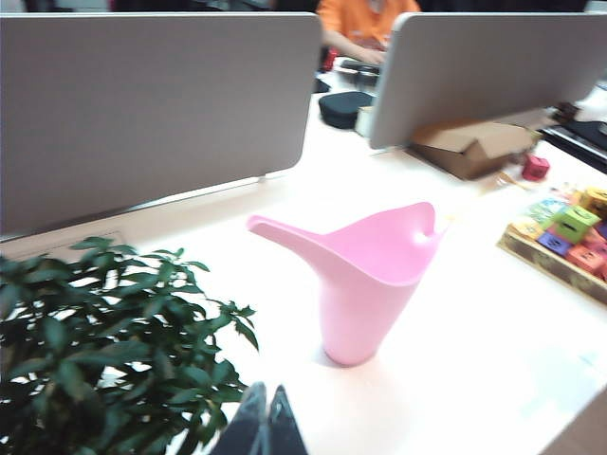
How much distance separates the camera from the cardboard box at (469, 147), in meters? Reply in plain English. The camera is 1.064 meters from the cardboard box at (469, 147).
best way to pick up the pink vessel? Grip the narrow lower body, keep it upright
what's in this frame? A pink vessel with a long spout stands on a white table beside a leafy green plant, with grey panels, a box, colorful blocks and a person in orange behind.
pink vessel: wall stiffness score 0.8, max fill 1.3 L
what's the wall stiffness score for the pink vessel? 0.8
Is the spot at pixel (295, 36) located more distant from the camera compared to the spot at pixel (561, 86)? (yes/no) No
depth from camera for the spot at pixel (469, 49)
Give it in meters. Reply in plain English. The spot at pixel (469, 49) sits about 1.073 meters away.
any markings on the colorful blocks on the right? Yes, some of the blocks have dark marks on their faces.
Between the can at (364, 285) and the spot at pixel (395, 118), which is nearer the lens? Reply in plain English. The nearer one is the can at (364, 285).
